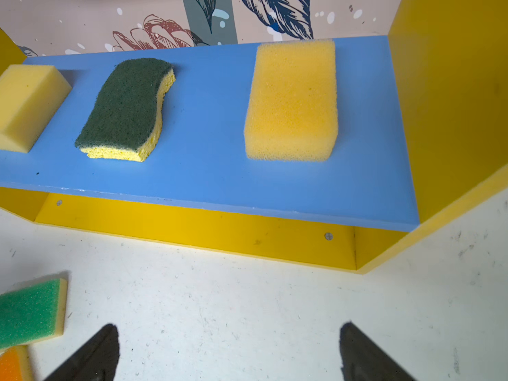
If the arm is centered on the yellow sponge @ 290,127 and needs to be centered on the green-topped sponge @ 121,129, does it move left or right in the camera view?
Left
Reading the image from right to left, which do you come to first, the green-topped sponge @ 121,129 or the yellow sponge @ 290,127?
The yellow sponge
